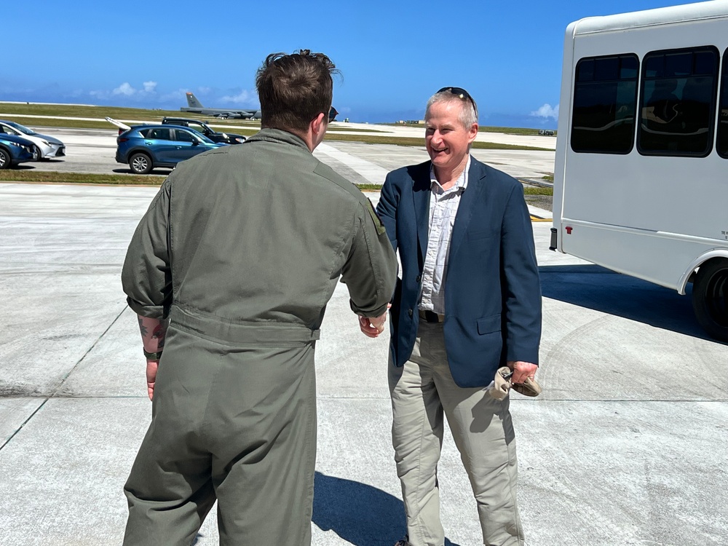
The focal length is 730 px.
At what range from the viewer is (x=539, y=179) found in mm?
26750

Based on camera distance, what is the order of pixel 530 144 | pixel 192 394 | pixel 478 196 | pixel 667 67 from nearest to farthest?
pixel 192 394, pixel 478 196, pixel 667 67, pixel 530 144

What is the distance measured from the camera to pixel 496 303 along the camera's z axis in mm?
3061

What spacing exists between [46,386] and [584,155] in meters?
5.98

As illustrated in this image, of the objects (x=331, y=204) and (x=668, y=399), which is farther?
(x=668, y=399)

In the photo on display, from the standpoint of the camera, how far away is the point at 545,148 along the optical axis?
5744cm

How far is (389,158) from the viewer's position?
117ft

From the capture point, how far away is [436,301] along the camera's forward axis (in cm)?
310

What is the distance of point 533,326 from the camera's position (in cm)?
301

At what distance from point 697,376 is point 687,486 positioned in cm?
216

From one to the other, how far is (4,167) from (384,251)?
23.2 meters

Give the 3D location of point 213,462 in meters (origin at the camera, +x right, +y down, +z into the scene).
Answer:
(-0.41, 0.52, 2.03)

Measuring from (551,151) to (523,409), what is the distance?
47974 millimetres

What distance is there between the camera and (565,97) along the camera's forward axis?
851cm

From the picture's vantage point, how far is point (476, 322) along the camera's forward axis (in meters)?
3.00

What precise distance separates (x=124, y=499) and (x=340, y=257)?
91.7 inches

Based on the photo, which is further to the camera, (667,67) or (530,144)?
(530,144)

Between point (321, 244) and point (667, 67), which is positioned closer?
point (321, 244)

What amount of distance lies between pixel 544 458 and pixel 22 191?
1570 cm

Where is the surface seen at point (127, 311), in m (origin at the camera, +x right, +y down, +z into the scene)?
(-2.37, 0.39, 7.36)

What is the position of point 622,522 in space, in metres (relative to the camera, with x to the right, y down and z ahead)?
(1.30, 1.25, 3.69)

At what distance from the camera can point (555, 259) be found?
36.6 feet

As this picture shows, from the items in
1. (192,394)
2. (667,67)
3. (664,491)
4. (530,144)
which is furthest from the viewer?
(530,144)
